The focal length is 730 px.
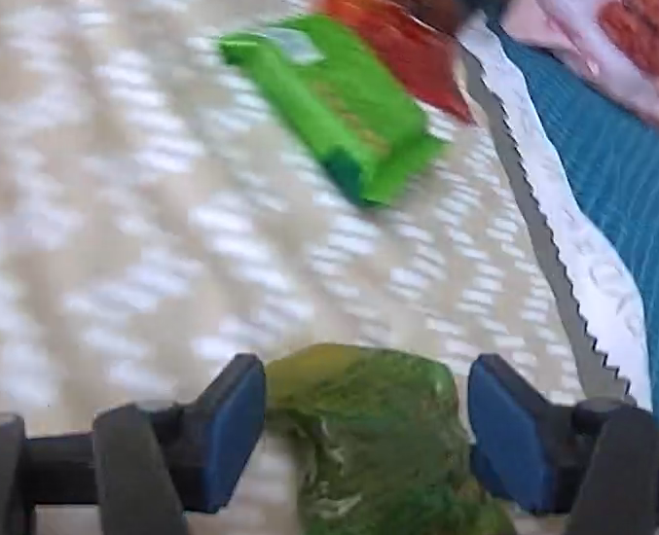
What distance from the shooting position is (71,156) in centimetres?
17.8

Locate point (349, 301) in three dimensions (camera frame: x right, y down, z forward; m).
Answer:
(0.006, 0.010, 0.215)

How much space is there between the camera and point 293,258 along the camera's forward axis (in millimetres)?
209

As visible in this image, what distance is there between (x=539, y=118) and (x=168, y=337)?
29.8 centimetres

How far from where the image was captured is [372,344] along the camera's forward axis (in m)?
0.21

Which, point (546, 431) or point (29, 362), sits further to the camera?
point (29, 362)

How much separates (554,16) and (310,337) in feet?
1.21

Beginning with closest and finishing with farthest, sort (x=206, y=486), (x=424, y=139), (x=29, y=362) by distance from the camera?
1. (x=206, y=486)
2. (x=29, y=362)
3. (x=424, y=139)

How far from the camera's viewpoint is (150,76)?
20.8 cm

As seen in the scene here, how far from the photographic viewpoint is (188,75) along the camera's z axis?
0.752ft

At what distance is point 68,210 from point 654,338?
0.927 ft

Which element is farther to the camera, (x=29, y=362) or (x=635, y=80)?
(x=635, y=80)

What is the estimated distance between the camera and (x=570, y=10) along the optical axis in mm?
462

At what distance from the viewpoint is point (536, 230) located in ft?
1.05

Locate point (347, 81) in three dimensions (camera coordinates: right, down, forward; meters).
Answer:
(0.006, -0.065, 0.250)

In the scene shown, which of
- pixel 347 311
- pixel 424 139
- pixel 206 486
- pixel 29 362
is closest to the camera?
pixel 206 486

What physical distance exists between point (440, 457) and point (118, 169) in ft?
0.37

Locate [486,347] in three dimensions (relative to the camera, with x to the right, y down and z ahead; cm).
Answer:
(5.2, 2.7, 23.8)

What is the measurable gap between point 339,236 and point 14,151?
0.10m

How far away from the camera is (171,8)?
24.2cm

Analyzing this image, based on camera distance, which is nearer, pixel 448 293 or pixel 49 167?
pixel 49 167

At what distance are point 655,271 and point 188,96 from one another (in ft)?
0.94

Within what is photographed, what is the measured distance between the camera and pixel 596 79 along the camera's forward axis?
0.48m
